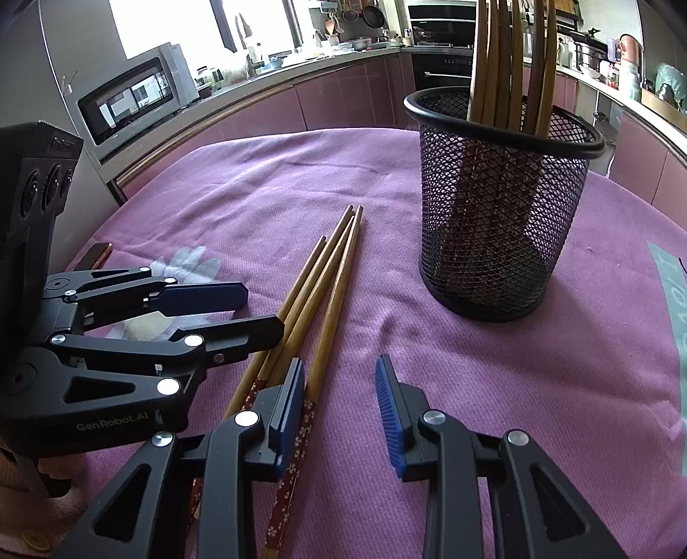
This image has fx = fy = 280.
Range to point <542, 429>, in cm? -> It's roughly 8.6 cm from the lens.
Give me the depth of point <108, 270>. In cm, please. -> 12.8 cm or so.
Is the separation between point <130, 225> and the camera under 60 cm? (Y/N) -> Y
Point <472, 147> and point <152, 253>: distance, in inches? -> Somewhere around 11.0 in.
